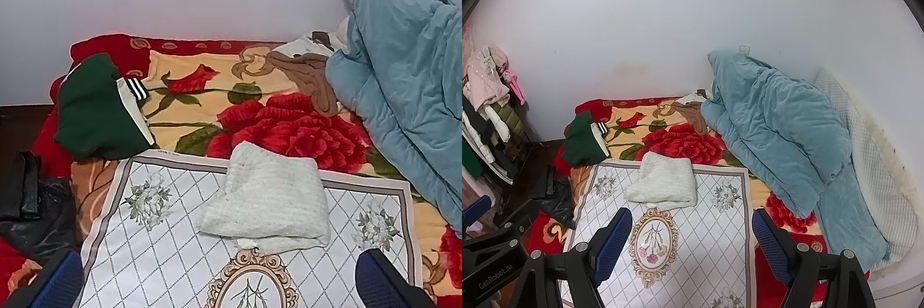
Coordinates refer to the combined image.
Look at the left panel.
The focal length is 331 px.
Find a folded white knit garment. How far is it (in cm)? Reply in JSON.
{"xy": [268, 203], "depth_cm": 72.4}
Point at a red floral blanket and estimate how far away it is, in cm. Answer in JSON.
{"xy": [268, 122], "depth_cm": 98.2}
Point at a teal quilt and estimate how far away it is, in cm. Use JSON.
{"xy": [448, 110], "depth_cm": 74.0}
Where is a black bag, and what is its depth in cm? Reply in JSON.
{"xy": [31, 203], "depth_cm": 70.8}
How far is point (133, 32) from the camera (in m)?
1.261
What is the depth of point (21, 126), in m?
1.543
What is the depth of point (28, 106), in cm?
161.2
